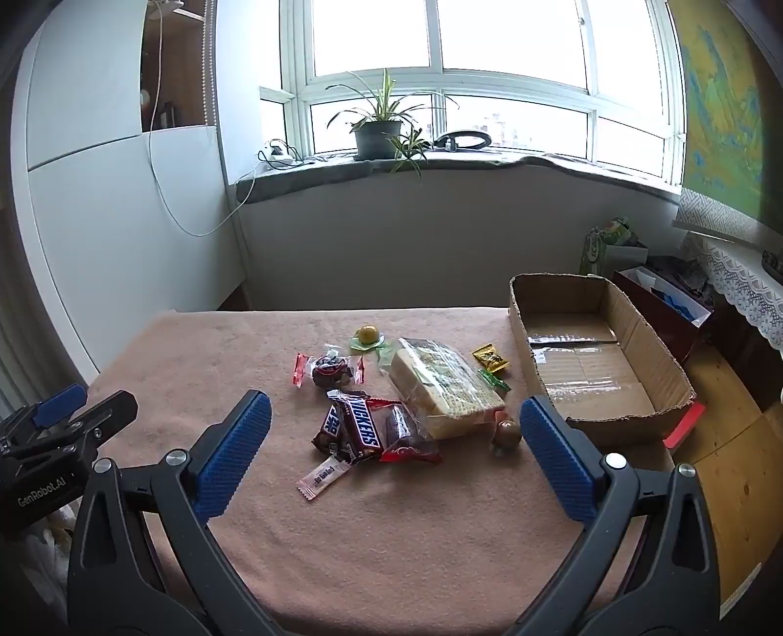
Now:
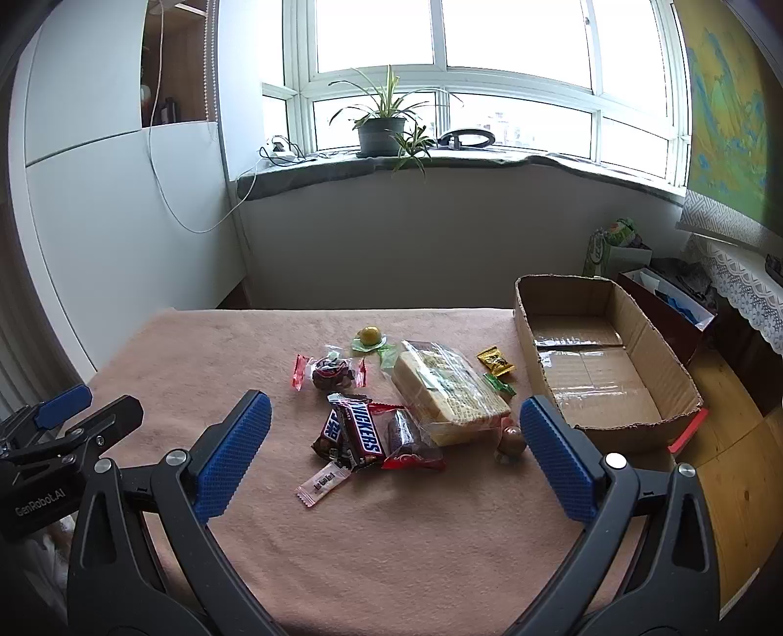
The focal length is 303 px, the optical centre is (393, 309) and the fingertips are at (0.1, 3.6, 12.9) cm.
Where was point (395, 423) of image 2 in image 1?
[392, 418]
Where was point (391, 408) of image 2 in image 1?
[388, 403]
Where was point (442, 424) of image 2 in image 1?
[438, 417]
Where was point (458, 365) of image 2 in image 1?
[453, 362]
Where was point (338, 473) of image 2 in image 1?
[337, 467]
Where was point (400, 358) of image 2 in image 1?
[397, 355]
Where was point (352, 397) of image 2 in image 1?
[350, 394]
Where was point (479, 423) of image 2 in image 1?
[474, 417]
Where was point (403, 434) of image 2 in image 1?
[400, 428]
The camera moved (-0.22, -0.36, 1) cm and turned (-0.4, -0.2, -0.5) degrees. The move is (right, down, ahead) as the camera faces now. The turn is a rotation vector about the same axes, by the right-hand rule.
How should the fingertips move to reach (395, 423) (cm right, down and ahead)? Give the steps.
Match in image 1: (392, 418)
Lens distortion: small
With the camera's turn undone = (392, 418) rotated by (0.4, 0.2, 0.5) degrees = (392, 416)
Parallax in y = 416 - 423 = -7 px, too small to triangulate
Depth ≈ 24.5 cm
Right of the camera ≈ 0.2 cm
Down from the camera ≈ 9.8 cm
From the fingertips = (right, down, depth) - fingertips = (0.2, 9.8, 24.5) - (0.1, 3.6, 12.9) = (0.1, 6.2, 11.6) cm
Between the fingers? no
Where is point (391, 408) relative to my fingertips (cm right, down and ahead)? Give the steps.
Match in image 1: (388, 403)
Lens distortion: small
With the camera's turn undone = (388, 403) rotated by (0.4, 0.2, 0.5) degrees = (388, 401)
Parallax in y = 401 - 408 = -7 px, too small to triangulate
Depth ≈ 27.1 cm
Right of the camera ≈ -0.2 cm
Down from the camera ≈ 9.2 cm
From the fingertips = (right, down, depth) - fingertips = (-0.2, 9.2, 27.1) - (0.1, 3.6, 12.9) = (-0.3, 5.6, 14.2) cm
Between the fingers? no
